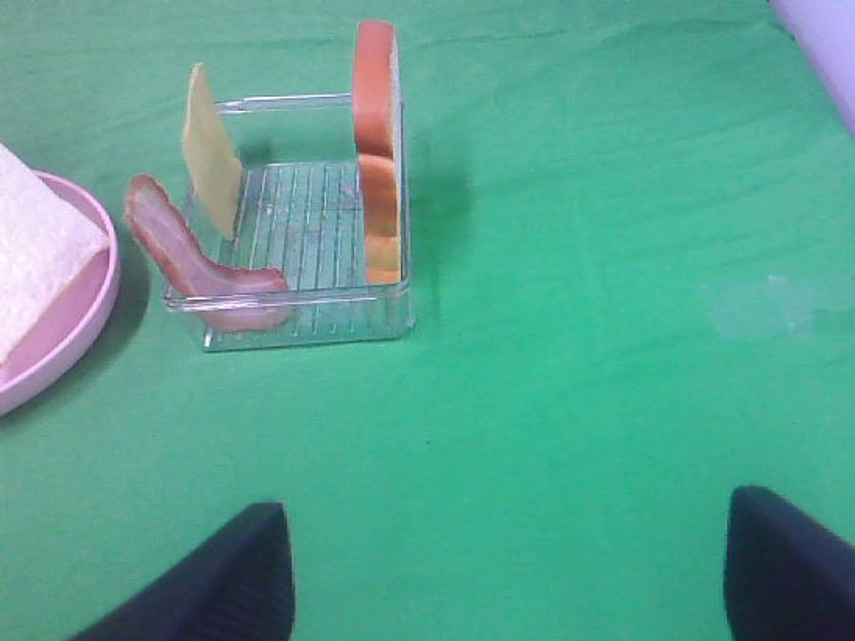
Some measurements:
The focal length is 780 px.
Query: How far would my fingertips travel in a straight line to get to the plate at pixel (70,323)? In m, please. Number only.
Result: 0.425
